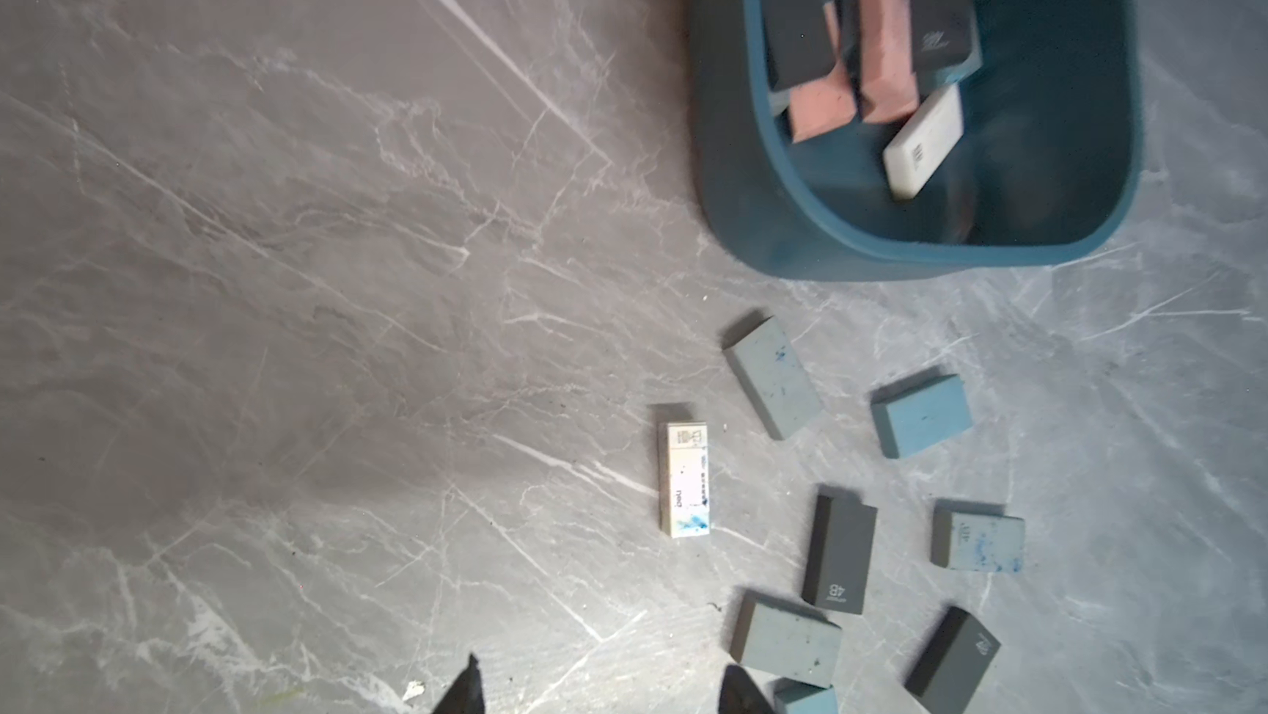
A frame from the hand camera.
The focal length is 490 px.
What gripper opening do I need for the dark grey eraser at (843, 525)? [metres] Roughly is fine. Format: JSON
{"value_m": 0.03}
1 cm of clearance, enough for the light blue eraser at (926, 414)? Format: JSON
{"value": false}
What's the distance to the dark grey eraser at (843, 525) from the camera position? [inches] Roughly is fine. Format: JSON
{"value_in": 8}
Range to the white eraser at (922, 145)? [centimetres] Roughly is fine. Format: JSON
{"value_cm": 22}
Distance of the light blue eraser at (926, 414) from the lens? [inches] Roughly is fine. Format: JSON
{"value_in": 9}
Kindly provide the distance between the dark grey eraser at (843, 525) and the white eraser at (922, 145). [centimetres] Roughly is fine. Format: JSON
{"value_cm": 16}
